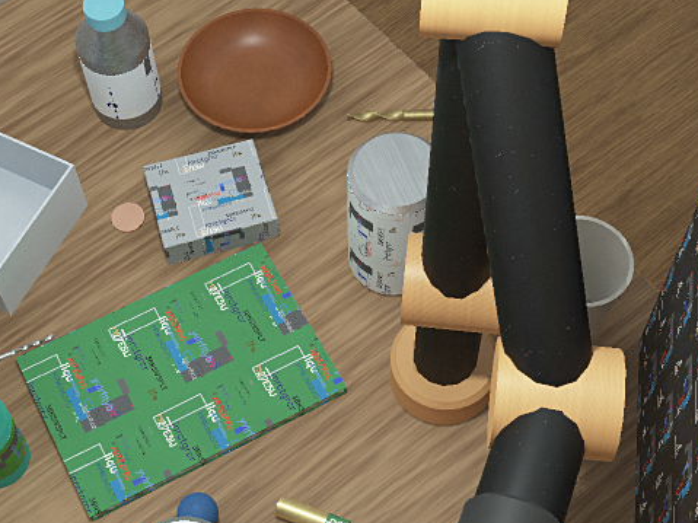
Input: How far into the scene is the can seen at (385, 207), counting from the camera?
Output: 863 mm.
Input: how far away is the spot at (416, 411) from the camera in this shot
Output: 908 mm.
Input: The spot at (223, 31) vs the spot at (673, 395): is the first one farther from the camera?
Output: Yes.
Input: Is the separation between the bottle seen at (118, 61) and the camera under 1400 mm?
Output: Yes.
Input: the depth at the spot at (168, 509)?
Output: 888 mm.
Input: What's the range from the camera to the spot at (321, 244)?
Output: 989 mm.
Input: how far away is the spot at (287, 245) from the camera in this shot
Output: 988 mm.
